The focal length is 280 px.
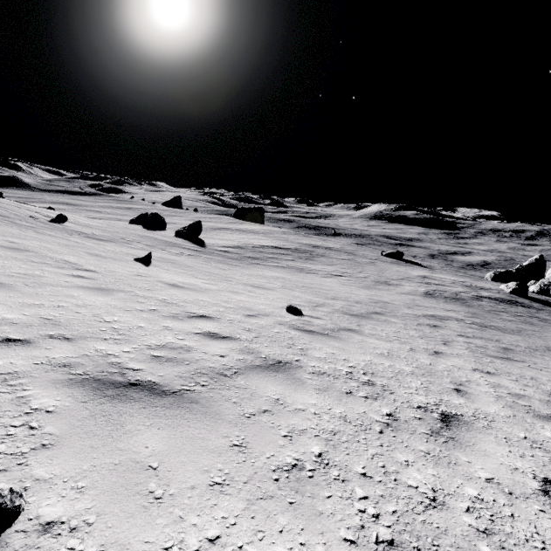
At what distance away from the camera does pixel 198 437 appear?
6.62 feet

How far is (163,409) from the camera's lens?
88.8 inches

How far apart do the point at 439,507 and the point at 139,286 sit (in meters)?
6.70

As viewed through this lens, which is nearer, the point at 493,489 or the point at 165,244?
the point at 493,489

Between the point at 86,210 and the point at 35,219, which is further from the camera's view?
the point at 86,210

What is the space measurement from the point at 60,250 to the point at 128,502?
33.2ft

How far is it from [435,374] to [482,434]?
79.6 inches

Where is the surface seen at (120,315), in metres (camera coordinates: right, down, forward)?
(-2.39, 0.63, 4.32)

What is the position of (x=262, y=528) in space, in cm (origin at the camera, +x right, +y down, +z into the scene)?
(-7, 132, 145)

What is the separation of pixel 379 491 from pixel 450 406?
2454 mm

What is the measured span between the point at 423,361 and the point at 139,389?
18.1ft

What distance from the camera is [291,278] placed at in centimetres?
1647

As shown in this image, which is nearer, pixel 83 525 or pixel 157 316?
pixel 83 525

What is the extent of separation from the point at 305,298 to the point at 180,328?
7578 millimetres

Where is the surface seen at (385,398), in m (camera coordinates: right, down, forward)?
(1.39, 1.56, 3.52)

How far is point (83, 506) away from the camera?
133cm

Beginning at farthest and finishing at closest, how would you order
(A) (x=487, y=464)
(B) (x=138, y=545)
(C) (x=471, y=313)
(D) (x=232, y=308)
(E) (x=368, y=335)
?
1. (C) (x=471, y=313)
2. (E) (x=368, y=335)
3. (D) (x=232, y=308)
4. (A) (x=487, y=464)
5. (B) (x=138, y=545)

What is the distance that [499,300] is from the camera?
21388 mm

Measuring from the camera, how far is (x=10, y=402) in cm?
190

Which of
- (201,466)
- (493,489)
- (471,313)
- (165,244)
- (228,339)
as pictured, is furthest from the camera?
(165,244)

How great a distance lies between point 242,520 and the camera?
146cm

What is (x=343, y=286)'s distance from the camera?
16.9 meters

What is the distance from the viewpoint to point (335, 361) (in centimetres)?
449
